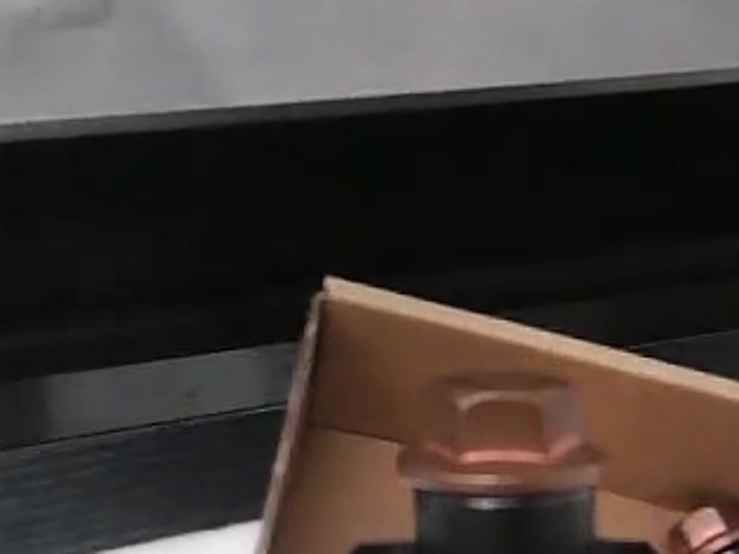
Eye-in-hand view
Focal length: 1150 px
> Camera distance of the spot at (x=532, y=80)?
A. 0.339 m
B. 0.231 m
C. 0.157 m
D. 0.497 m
B
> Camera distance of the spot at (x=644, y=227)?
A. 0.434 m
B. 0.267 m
B
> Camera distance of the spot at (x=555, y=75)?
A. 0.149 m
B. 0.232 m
B
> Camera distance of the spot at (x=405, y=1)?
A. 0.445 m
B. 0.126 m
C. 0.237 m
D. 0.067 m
C
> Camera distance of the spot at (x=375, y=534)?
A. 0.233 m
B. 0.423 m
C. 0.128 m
A
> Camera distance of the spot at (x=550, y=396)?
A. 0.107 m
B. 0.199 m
A
